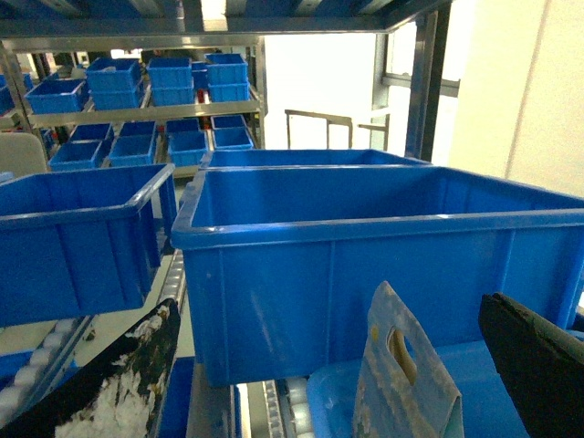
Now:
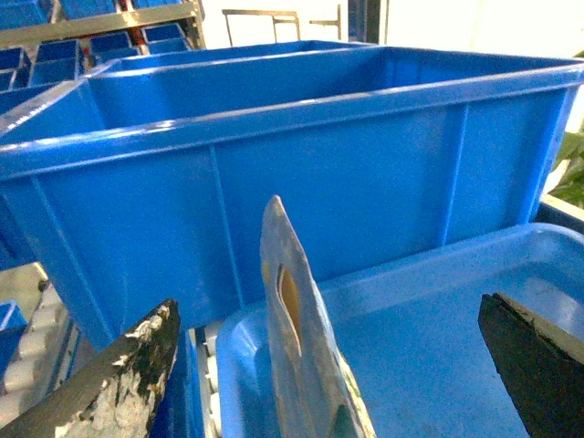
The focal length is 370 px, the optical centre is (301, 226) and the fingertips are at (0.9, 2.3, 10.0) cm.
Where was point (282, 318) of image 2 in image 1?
[391, 363]
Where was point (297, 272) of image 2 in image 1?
[409, 331]
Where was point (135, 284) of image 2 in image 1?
[259, 337]
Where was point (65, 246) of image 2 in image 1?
[222, 298]
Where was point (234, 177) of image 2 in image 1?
[341, 266]
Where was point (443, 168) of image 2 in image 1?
[493, 276]
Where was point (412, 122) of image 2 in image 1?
[470, 239]
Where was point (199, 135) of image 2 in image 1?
[326, 234]
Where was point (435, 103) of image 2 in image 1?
[489, 227]
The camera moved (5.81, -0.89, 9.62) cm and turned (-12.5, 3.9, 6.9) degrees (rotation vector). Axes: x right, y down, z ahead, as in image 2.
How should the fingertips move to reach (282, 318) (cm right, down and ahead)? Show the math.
Same point in image 1: (391, 363)
Lens distortion: small
With the camera's turn undone = (391, 363) rotated by (12.5, -3.9, -6.9) degrees = (371, 266)
Disparity in x = 371 - 282 = 89 px
Pixels from centre = 371 - 301 = 70 px
Depth = (focal length * move right - pixels from centre * move ahead) / disparity = (370 * 5.81 - 70 * 9.62) / 89 = (2149.7 - 673.4) / 89 = 1476.3 / 89 = 16.6 cm
Right of the camera = (x - centre x) * depth / focal length = (282 - 301) * 16.6 / 370 = -0.9 cm
Down from the camera = (y - centre y) * depth / focal length = (318 - 226) * 16.6 / 370 = 4.1 cm
Offset = (right, down, depth) - fingertips = (-0.9, 4.1, 16.6) - (0.9, 2.3, 10.0) = (-1.8, 1.8, 6.6) cm
Would closing now pinch that exact spot? no
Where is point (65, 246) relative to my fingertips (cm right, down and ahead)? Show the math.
Same point in image 1: (222, 298)
Lens distortion: small
With the camera's turn undone = (222, 298) rotated by (12.5, -3.9, -6.9) degrees = (202, 227)
Disparity in x = 202 - 65 = 137 px
Pixels from centre = 202 - 301 = -99 px
Depth = (focal length * move right - pixels from centre * move ahead) / disparity = (370 * 5.81 - (-99) * 9.62) / 137 = (2149.7 - (-952.38)) / 137 = 3102.08 / 137 = 22.6 cm
Right of the camera: about -14.7 cm
Down from the camera: about 1.3 cm
Offset = (right, down, depth) - fingertips = (-14.7, 1.3, 22.6) - (0.9, 2.3, 10.0) = (-15.6, -1.0, 12.6) cm
Would closing now pinch that exact spot? no
